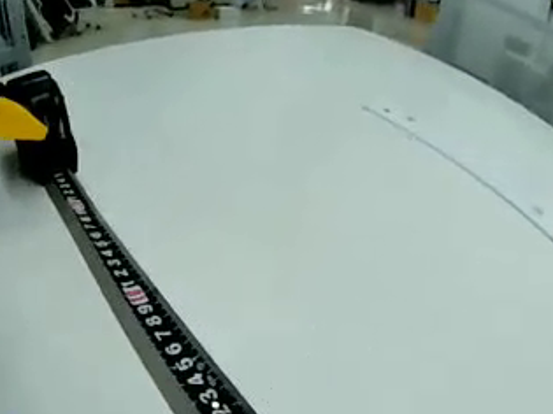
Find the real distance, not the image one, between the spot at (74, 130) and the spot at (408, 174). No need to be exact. 34cm.
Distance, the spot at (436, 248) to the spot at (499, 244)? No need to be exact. 7cm.
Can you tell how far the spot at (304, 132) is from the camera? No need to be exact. 35cm.
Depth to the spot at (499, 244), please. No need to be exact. 27cm.
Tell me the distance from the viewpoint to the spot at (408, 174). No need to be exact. 32cm.
